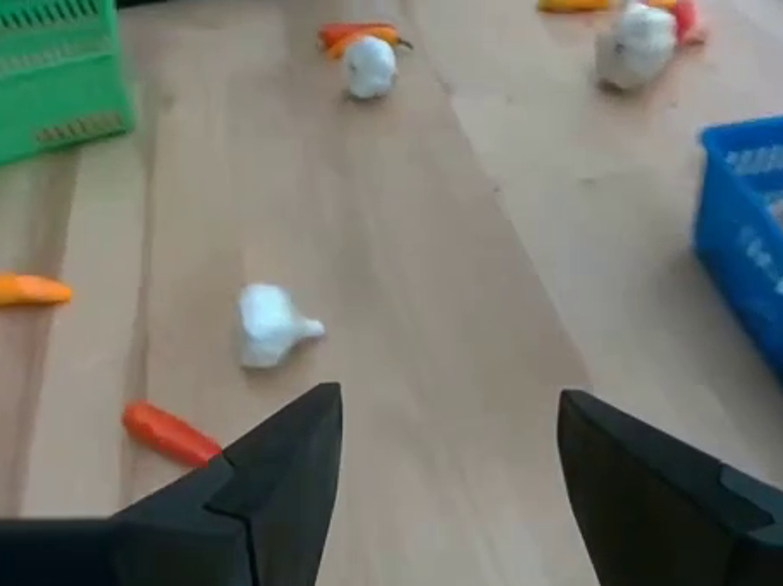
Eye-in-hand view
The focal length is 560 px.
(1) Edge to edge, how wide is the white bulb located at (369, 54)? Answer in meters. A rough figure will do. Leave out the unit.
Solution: 0.03
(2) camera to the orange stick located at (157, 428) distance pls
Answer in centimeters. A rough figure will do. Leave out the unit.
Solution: 22
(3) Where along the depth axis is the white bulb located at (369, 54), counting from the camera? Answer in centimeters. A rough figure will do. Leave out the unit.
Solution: 34
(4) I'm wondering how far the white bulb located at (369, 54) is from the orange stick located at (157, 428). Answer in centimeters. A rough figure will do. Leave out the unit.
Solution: 25
